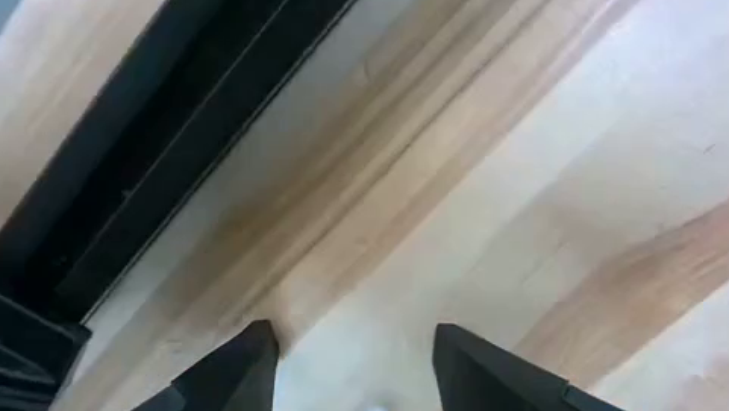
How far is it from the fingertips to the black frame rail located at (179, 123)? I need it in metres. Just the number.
0.061
